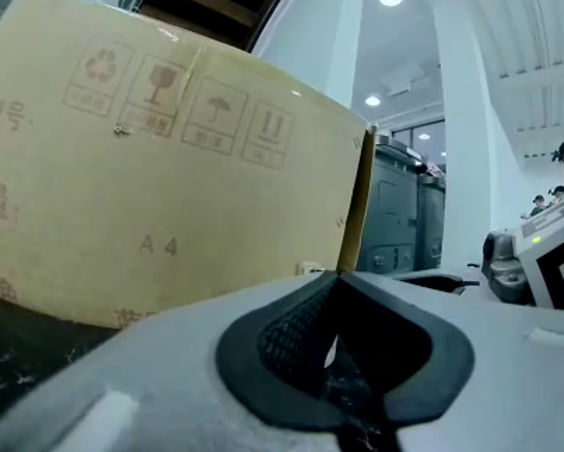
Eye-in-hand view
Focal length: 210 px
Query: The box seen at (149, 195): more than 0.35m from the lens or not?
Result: no
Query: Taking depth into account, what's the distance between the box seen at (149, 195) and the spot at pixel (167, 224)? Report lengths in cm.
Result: ~3.1cm
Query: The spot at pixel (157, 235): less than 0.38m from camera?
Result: yes
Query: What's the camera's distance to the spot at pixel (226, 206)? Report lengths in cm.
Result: ~22.0cm
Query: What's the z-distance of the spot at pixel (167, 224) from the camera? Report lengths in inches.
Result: ~7.9in
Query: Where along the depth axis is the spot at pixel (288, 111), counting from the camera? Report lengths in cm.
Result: ~21.8cm
